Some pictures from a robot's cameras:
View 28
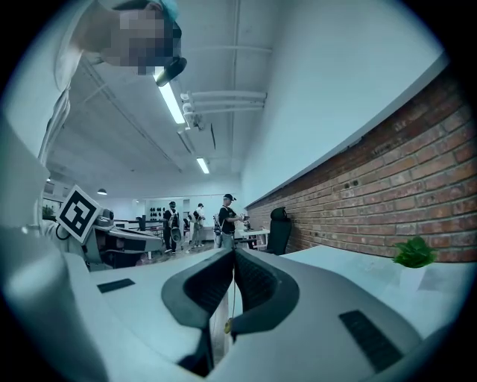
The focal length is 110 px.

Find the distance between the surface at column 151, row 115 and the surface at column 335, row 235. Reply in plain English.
Straight-line distance, the surface at column 151, row 115 to the surface at column 335, row 235: 356 centimeters.
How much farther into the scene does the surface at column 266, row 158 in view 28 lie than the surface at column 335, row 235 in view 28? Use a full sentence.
From the camera, the surface at column 266, row 158 in view 28 is more distant than the surface at column 335, row 235 in view 28 by 113 centimeters.
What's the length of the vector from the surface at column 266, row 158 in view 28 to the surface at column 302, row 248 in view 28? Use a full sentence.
The surface at column 302, row 248 in view 28 lies at a distance from the surface at column 266, row 158 in view 28 of about 139 centimeters.
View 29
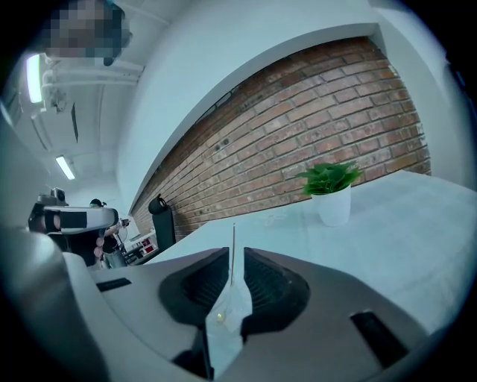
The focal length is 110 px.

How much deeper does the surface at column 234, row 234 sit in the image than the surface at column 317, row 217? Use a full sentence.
Depth-wise, the surface at column 234, row 234 exceeds the surface at column 317, row 217 by 16 centimeters.
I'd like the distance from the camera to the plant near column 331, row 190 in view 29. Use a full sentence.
The distance between the camera and the plant near column 331, row 190 in view 29 comes out to 21 centimeters.
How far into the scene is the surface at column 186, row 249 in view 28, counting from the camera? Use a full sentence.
The surface at column 186, row 249 in view 28 has a depth from the camera of 342 centimeters.
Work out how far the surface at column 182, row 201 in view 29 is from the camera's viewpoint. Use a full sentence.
Along the camera's viewing axis, the surface at column 182, row 201 in view 29 is 98 centimeters out.
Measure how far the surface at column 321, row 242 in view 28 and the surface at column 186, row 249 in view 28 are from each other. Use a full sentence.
A straight line from the surface at column 321, row 242 in view 28 to the surface at column 186, row 249 in view 28 would be 394 centimeters long.
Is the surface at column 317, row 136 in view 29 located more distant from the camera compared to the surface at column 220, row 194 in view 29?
No.
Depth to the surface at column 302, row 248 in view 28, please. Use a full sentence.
The surface at column 302, row 248 in view 28 is at a depth of 106 centimeters.
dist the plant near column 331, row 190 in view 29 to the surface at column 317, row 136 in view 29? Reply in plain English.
Straight-line distance, the plant near column 331, row 190 in view 29 to the surface at column 317, row 136 in view 29: 32 centimeters.
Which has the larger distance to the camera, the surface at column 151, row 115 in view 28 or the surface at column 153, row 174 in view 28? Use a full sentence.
Ranking the surface at column 151, row 115 in view 28 and the surface at column 153, row 174 in view 28 by depth, the farther comes out as the surface at column 153, row 174 in view 28.
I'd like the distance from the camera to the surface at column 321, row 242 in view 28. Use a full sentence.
The distance between the camera and the surface at column 321, row 242 in view 28 comes out to 79 centimeters.
